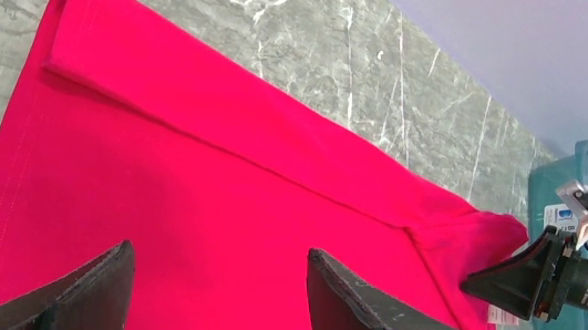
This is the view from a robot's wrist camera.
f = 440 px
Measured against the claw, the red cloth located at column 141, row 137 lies left.
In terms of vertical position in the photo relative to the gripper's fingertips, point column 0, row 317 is further down.
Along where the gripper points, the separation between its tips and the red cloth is 6.5 inches.
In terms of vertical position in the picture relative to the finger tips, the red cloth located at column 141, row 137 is further up.
